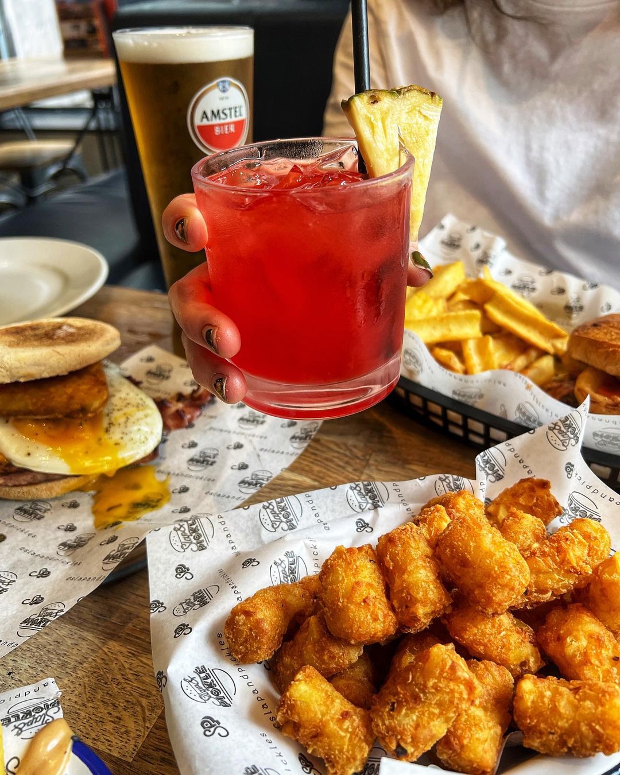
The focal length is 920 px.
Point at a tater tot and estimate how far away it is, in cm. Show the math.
Position in the image: (422, 701)
Edges: (383, 746), (460, 658)
Apparent span = sqrt((460 - 383)^2 + (746 - 658)^2) = 117 px
Physical span ≈ 4.0 cm
Depth = focal length * physical span / apparent span = 920 * 4.0 / 117 = 31.5 cm
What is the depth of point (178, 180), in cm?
53.5
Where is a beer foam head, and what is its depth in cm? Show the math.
Position in the image: (183, 45)
Edges: (115, 45), (254, 43)
Apparent span = sqrt((254 - 115)^2 + (45 - 43)^2) = 139 px
Physical span ≈ 7.4 cm
Depth = focal length * physical span / apparent span = 920 * 7.4 / 139 = 49.0 cm
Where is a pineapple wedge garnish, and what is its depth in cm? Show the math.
Position in the image: (387, 130)
Edges: (382, 89), (416, 238)
Apparent span = sqrt((416 - 382)^2 + (238 - 89)^2) = 153 px
Physical span ≈ 5.5 cm
Depth = focal length * physical span / apparent span = 920 * 5.5 / 153 = 33.1 cm
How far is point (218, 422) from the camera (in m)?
0.530
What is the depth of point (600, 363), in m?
0.452
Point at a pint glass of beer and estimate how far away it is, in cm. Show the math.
Position in the image: (185, 110)
Edges: (166, 282), (194, 28)
Apparent span = sqrt((194 - 166)^2 + (282 - 28)^2) = 256 px
Physical span ≈ 14.1 cm
Depth = focal length * physical span / apparent span = 920 * 14.1 / 256 = 50.7 cm
